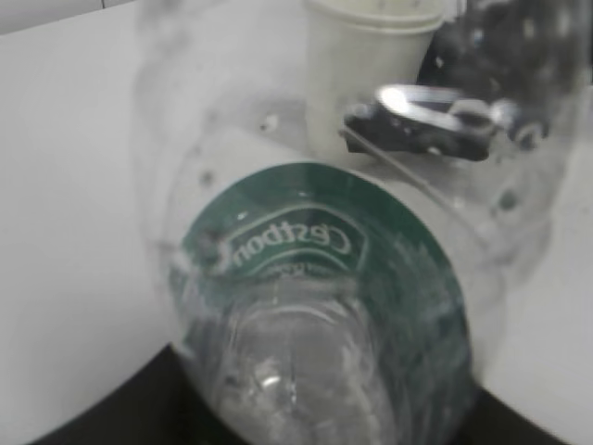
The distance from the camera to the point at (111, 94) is 30.7 cm.
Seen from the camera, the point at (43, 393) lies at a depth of 14.2 cm.
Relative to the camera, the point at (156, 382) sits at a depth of 8.2 cm.
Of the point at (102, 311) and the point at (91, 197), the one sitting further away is the point at (91, 197).
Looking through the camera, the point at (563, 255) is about 20.8 cm away.
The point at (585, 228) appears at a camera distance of 22.4 cm.
